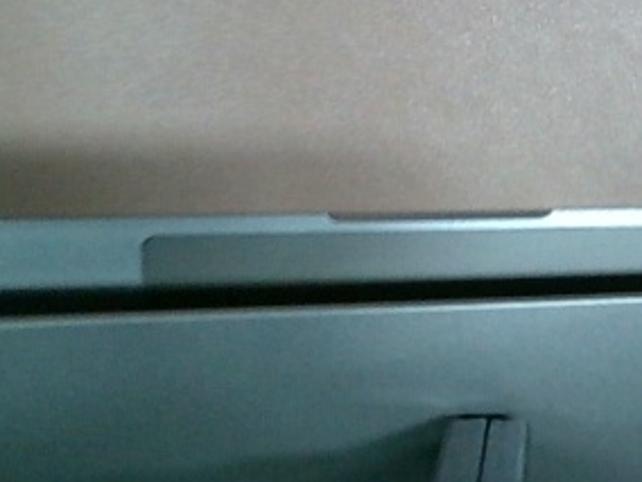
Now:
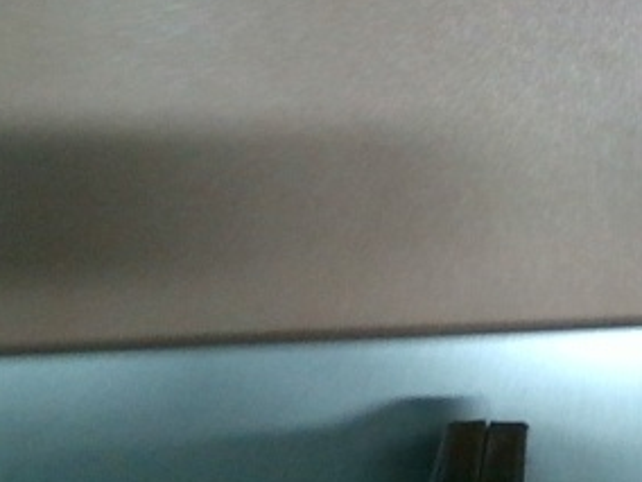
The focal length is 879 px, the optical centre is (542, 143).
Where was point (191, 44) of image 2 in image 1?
out of view
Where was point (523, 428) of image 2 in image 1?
on the gripper
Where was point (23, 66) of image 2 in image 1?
out of view
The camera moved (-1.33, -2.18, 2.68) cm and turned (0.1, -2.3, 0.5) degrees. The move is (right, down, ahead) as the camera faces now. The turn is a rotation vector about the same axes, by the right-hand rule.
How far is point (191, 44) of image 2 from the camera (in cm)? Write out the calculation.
Match in image 1: out of view, so can't triangulate
Estimated depth ≈ 17.7 cm
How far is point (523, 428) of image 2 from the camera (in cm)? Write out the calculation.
Match in image 1: it moves with the camera, so can't triangulate
Estimated depth ≈ 15.6 cm
